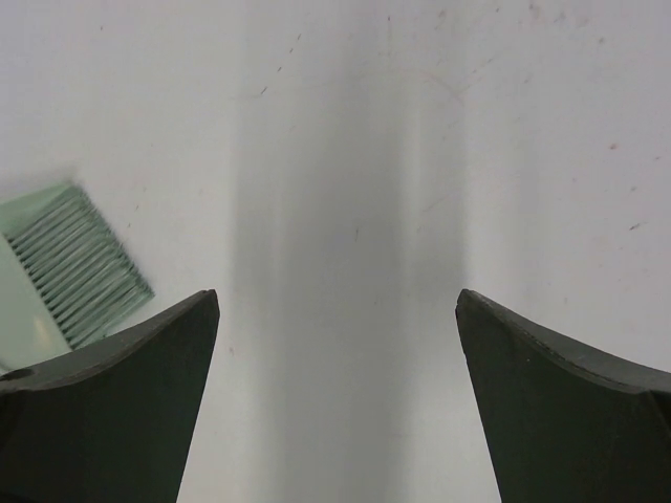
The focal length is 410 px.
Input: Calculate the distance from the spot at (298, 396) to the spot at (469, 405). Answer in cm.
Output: Around 10.5cm.
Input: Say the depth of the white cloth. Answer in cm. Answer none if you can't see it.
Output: none
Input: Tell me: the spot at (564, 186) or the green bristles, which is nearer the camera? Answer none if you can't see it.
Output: The spot at (564, 186).
